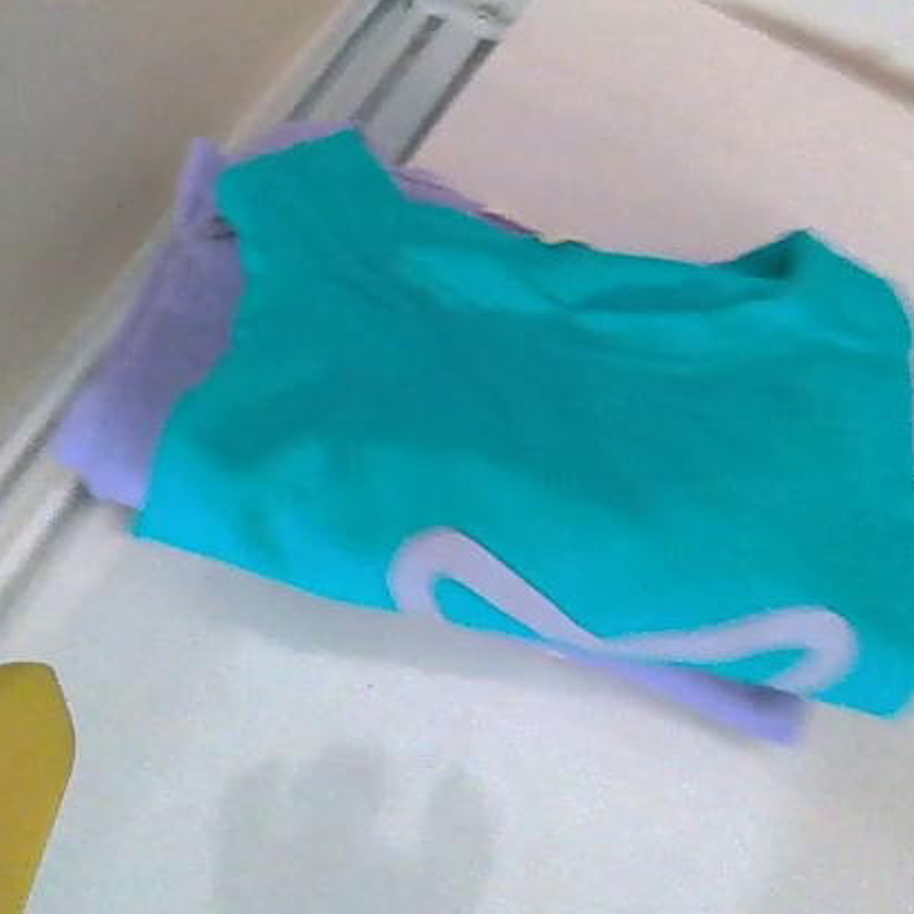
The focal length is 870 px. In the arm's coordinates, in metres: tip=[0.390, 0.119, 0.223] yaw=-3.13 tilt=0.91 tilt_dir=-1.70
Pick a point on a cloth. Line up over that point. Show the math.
Cloth: at (608, 455)
Going straight down, the gripper lands at: (396, 768)
Offset right in the picture ≈ 0.053 m
Offset up in the picture ≈ 0.079 m
Picture right, in the arm's axes = (cos(yaw), sin(yaw)) = (cos(-3.13), sin(-3.13)) = (-1.000, -0.012)
Picture up, in the arm's axes = (-sin(yaw), cos(yaw)) = (0.012, -1.000)
Move = offset right × picture right + offset up × picture up = 0.053 × (-1.000, -0.012) + 0.079 × (0.012, -1.000) = (-0.052, -0.080) m
Target = tip + move = (0.390, 0.119) + (-0.052, -0.080) = (0.338, 0.039) m
Length of the move = √((-0.052)² + (-0.080)²) = 0.095 m
Lined up before the move (within 0.02 m)? 0.095 ≥ 0.02, so no
